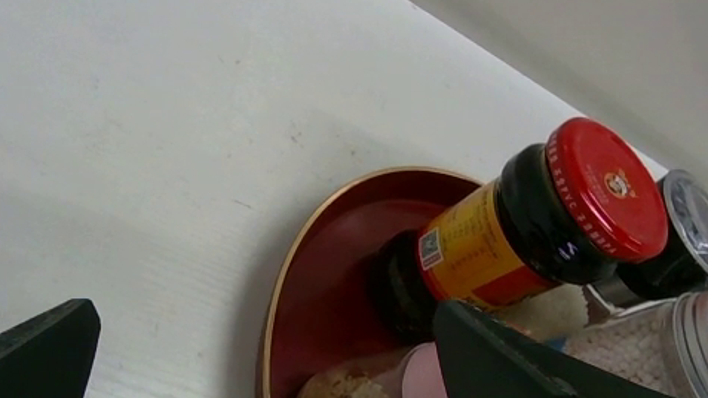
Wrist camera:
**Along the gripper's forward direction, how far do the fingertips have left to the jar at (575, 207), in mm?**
Approximately 71 mm

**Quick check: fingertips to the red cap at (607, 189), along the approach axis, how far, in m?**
Approximately 0.082 m

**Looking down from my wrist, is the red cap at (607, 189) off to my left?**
Nope

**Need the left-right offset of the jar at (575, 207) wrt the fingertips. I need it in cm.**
11.8 cm right

